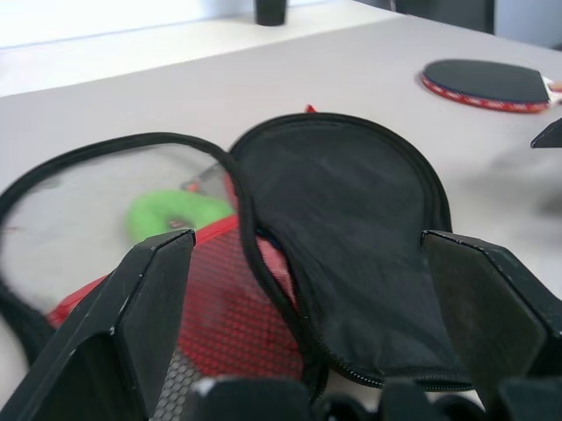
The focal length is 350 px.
The depth of the point at (548, 263) is 224 millimeters.
The depth of the point at (256, 253) is 197 millimeters.
The depth of the point at (513, 178) is 295 millimeters.
The depth of the point at (361, 274) is 208 millimeters.
The depth of the point at (113, 384) is 61 millimeters.
The depth of the point at (305, 322) is 171 millimeters.
Judging by eye, the point at (274, 223) is 240 millimeters from the camera.
